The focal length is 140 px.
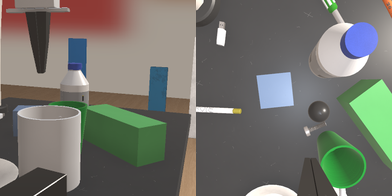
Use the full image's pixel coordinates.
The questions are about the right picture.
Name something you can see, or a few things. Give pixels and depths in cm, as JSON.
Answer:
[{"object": "cube", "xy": [275, 90], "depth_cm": 22.2}, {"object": "screwdriver", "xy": [333, 9], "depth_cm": 24.5}, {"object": "pen", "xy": [204, 109], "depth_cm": 26.7}, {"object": "bottle", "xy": [343, 50], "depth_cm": 13.6}, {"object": "ball", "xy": [318, 111], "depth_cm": 24.0}, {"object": "cup", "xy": [340, 160], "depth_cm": 25.5}]

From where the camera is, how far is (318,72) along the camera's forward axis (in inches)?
8.66

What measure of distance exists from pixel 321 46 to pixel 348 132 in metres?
0.19

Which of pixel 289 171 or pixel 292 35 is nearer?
pixel 292 35

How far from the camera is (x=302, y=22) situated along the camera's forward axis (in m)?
0.26

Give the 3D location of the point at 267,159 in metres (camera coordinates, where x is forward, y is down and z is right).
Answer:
(0.291, 0.125, -0.055)

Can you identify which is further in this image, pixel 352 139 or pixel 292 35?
pixel 352 139

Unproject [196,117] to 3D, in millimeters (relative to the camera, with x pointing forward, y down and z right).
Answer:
(279, 38, -191)

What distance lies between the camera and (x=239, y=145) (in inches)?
11.29

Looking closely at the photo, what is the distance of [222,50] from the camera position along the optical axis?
0.868ft

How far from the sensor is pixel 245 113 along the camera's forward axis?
10.99 inches

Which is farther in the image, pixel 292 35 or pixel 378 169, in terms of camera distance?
pixel 378 169

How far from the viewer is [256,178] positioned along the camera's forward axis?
11.65 inches

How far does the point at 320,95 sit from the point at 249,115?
14.5 cm

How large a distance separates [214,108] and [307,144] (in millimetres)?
195

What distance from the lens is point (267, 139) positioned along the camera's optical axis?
286mm

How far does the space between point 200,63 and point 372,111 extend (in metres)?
0.31

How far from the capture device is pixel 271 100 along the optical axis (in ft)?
0.73
